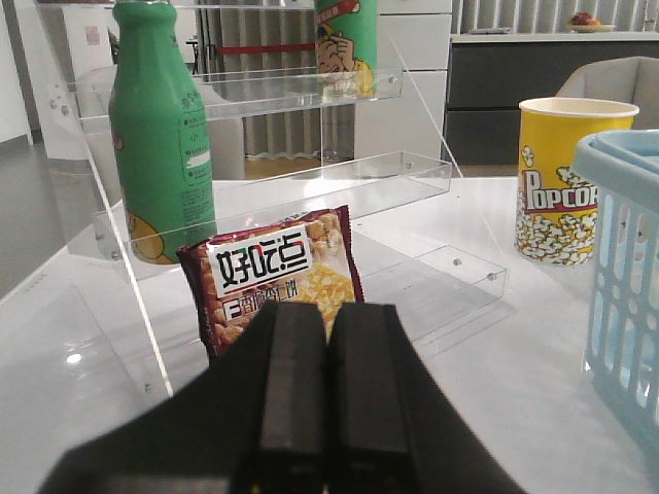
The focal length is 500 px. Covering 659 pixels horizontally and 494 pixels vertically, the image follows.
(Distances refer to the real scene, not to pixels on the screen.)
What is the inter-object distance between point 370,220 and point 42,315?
0.427 m

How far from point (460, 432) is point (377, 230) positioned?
2.074ft

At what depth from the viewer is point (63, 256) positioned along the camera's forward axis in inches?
24.82

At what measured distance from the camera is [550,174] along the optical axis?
0.554m

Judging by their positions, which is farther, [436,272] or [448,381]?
[436,272]

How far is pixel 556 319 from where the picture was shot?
0.489 m

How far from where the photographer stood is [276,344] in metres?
0.096

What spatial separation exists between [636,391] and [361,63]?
375mm

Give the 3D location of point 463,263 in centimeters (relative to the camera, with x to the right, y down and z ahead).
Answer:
(15.9, 4.7, 60.2)

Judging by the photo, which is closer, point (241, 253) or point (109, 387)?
point (241, 253)

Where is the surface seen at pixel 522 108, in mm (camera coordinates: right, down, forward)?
(214, -129, 567)

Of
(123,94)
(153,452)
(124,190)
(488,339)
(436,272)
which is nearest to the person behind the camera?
(153,452)

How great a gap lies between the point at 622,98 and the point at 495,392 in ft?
4.960

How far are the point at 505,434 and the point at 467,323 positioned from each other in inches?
5.48

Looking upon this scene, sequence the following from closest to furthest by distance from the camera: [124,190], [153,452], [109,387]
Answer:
[153,452], [124,190], [109,387]

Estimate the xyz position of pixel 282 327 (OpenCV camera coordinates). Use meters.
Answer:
(-0.010, 0.021, 0.102)

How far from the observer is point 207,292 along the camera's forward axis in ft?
1.135

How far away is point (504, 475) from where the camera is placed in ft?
0.225

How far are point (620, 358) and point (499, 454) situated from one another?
0.358 ft

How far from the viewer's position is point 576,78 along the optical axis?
1.582m

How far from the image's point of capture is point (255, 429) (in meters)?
0.073

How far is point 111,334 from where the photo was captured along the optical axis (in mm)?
472

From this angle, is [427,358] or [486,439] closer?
[486,439]
